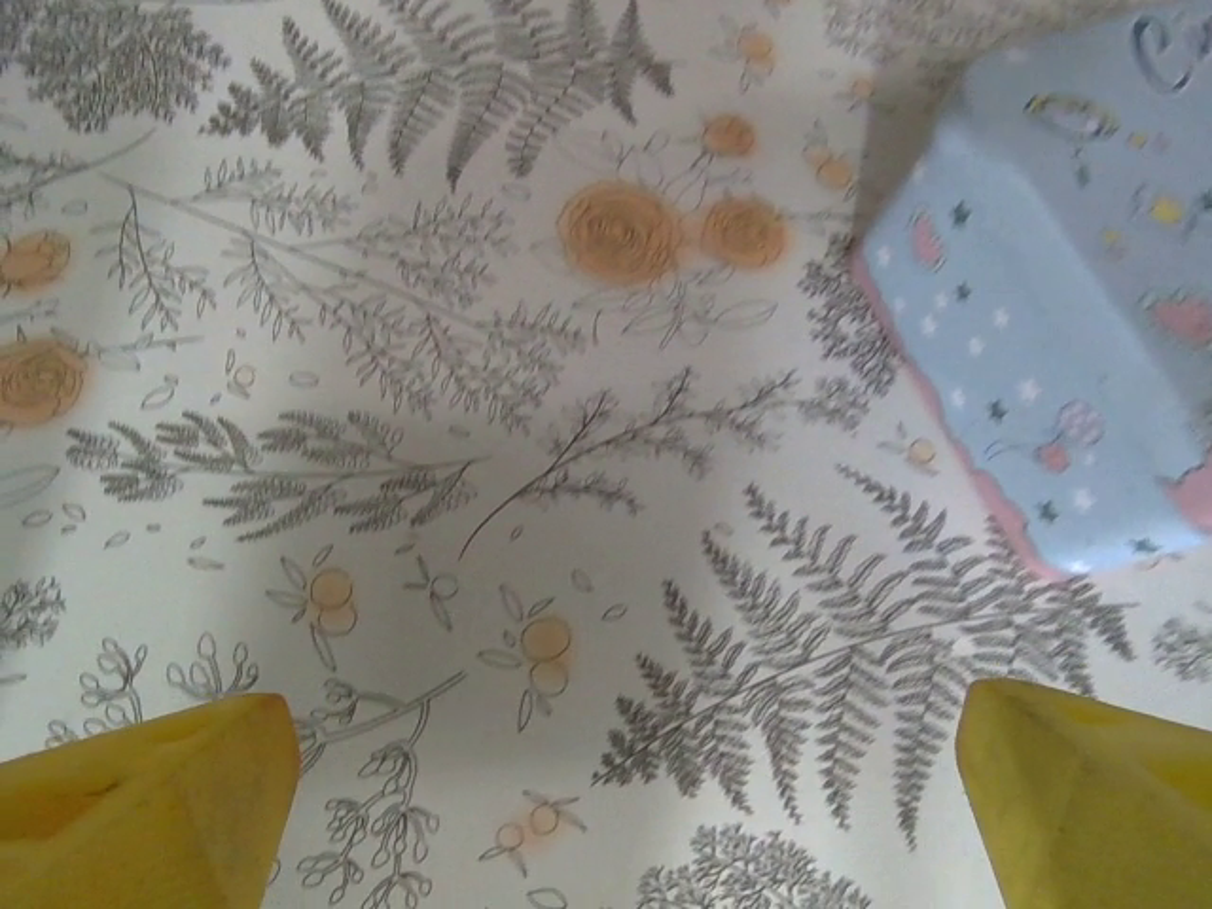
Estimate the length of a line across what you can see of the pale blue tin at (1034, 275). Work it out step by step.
Physical size ≈ 13.6 cm
Edges: (1034, 42), (1034, 561)
Apparent size = 561 - 42 = 519 px
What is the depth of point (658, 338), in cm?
22.7
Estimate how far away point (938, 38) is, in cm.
28.2
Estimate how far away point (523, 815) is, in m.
0.181
